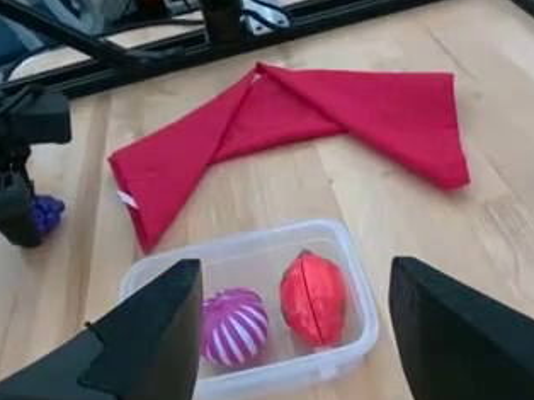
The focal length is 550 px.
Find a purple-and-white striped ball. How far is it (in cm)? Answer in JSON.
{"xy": [233, 312], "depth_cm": 37.5}
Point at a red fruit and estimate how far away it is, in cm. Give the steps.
Location: (313, 283)
Edges: (281, 298), (346, 298)
Apparent span = 346 - 281 = 65 px
Real span ≈ 4.5 cm
Distance = focal length × real span / apparent span = 550 × 4.5 / 65 = 38.1 cm
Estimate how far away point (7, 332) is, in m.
0.47
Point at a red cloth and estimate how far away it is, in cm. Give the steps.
Location: (286, 106)
Edges: (116, 175), (454, 106)
Apparent span = √((454 - 116)² + (175 - 106)²) = 345 px
Real span ≈ 35.1 cm
Distance = focal length × real span / apparent span = 550 × 35.1 / 345 = 56.0 cm
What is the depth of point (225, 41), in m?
0.76
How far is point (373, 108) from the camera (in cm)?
57.1
